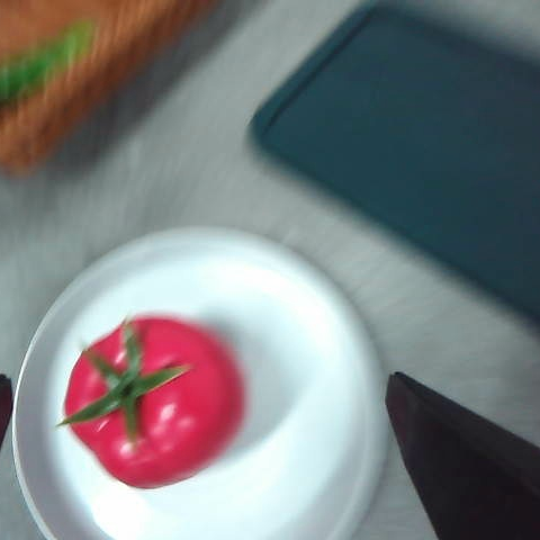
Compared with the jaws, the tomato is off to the left.
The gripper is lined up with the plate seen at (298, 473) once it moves 47 mm to the right and 106 mm down.
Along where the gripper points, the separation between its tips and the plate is 86 mm.
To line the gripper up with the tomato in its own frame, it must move 57 mm down.
